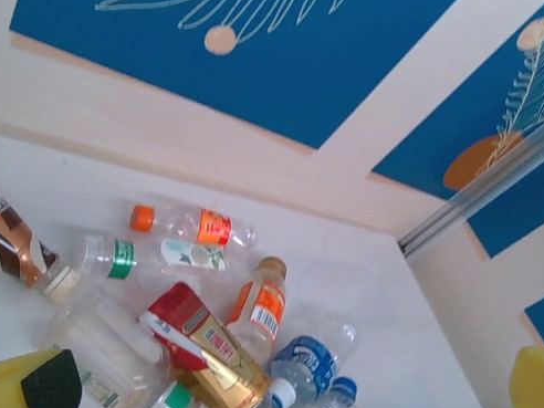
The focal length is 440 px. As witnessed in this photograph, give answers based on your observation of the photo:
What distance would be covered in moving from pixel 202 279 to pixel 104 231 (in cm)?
12.7

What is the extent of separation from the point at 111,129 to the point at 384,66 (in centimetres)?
36.3

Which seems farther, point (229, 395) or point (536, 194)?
point (536, 194)

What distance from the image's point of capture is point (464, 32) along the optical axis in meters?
0.566

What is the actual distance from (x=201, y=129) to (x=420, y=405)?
50.6cm

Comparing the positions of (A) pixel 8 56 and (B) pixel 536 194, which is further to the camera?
(B) pixel 536 194

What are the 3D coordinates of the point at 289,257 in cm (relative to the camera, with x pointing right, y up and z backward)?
(2.7, -8.2, -66.9)

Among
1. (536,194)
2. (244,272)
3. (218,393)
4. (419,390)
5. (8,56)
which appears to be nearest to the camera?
(218,393)

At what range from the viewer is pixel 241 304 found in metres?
0.483

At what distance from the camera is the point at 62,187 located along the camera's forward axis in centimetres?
50.5

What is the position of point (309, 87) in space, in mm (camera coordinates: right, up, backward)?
(49, 153, -573)

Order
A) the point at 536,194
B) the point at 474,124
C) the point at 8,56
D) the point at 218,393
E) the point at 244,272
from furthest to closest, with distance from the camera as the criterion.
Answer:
the point at 536,194, the point at 474,124, the point at 244,272, the point at 8,56, the point at 218,393

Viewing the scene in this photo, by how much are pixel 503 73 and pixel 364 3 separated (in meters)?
0.284

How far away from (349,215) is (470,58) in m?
0.348

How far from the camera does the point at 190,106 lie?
54.9 cm

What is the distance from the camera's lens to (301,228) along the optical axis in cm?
73.9

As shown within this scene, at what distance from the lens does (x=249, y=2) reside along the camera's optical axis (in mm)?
465

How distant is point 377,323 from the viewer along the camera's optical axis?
27.34 inches

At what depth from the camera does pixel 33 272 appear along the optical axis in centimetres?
39.0

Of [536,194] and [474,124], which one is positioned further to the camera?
[536,194]

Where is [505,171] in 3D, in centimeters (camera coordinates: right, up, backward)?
(45.3, 6.2, -82.5)

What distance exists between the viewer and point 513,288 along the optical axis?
2.578 ft

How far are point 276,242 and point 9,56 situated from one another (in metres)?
0.413
